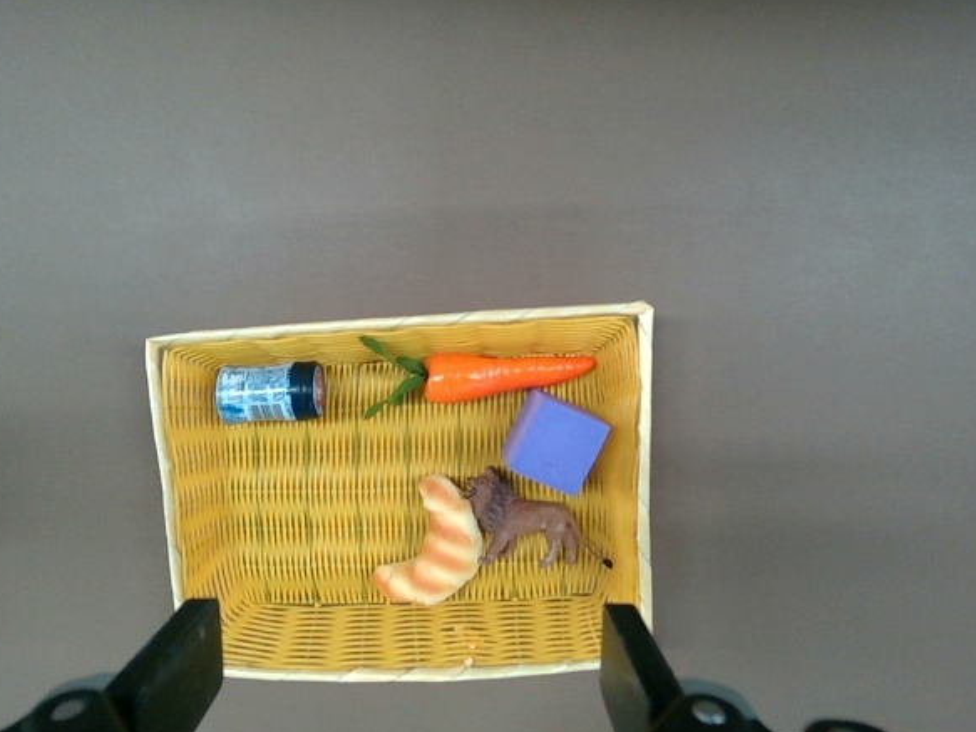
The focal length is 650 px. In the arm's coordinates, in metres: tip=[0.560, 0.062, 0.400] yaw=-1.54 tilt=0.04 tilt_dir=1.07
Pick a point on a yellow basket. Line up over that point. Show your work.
Yellow basket: pixel (283, 513)
Going straight down, the gripper lands at: (459, 406)
Error right in the image: about -0.156 m
Error up in the image: about -0.093 m
Image right, in the arm's axes = (cos(yaw), sin(yaw)) = (cos(-1.54), sin(-1.54)) = (0.031, -1.000)
Image up, in the arm's axes = (-sin(yaw), cos(yaw)) = (1.000, 0.031)
Move = error right * image right + error up * image up = -0.156 * (0.031, -1.000) + (-0.093) * (1.000, 0.031) = (-0.098, 0.153) m
Target = tip + move = (0.560, 0.062) + (-0.098, 0.153) = (0.462, 0.215) m
Length of the move = sqrt((-0.098)^2 + 0.153^2) = 0.182 m
Lined up already (within 0.02 m)? 0.182 >= 0.02, so no
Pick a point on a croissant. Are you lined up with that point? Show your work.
Croissant: pixel (429, 578)
Going straight down, the gripper lands at: (459, 406)
Error right in the image: about -0.026 m
Error up in the image: about -0.141 m
Image right, in the arm's axes = (cos(yaw), sin(yaw)) = (cos(-1.54), sin(-1.54)) = (0.031, -1.000)
Image up, in the arm's axes = (-sin(yaw), cos(yaw)) = (1.000, 0.031)
Move = error right * image right + error up * image up = -0.026 * (0.031, -1.000) + (-0.141) * (1.000, 0.031) = (-0.142, 0.022) m
Target = tip + move = (0.560, 0.062) + (-0.142, 0.022) = (0.418, 0.084) m
Length of the move = sqrt((-0.142)^2 + 0.022^2) = 0.144 m
Lined up (within 0.02 m)? 0.144 >= 0.02, so no
